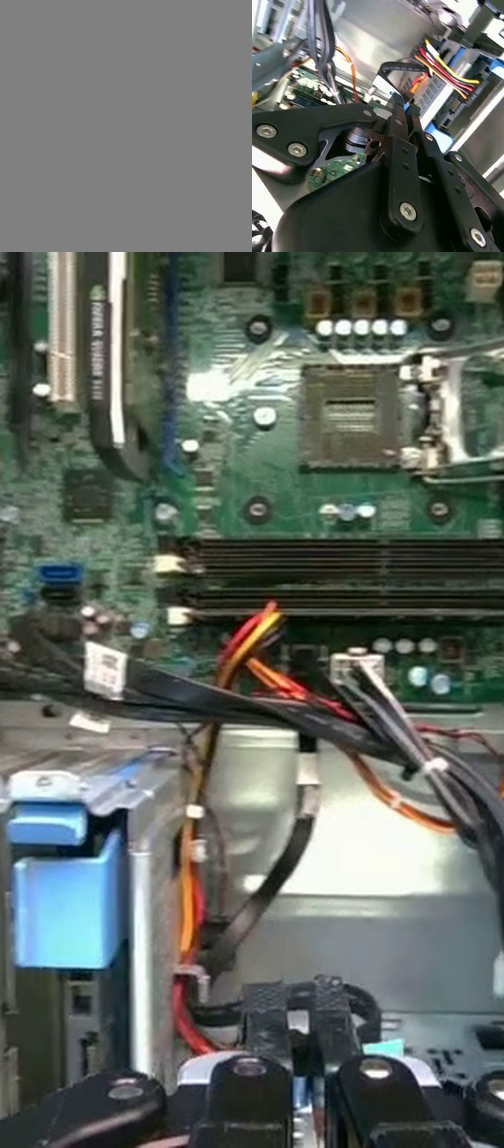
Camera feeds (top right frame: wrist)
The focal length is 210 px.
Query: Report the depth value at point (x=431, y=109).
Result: approximately 19.2 cm
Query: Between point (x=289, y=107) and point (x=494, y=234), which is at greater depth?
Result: point (x=289, y=107)
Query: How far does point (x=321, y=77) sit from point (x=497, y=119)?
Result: approximately 21.1 cm
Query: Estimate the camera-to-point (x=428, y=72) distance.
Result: approximately 23.1 cm
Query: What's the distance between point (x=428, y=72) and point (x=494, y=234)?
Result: approximately 18.2 cm
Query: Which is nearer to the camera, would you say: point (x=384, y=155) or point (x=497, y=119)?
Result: point (x=384, y=155)
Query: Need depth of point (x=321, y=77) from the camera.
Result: approximately 23.4 cm
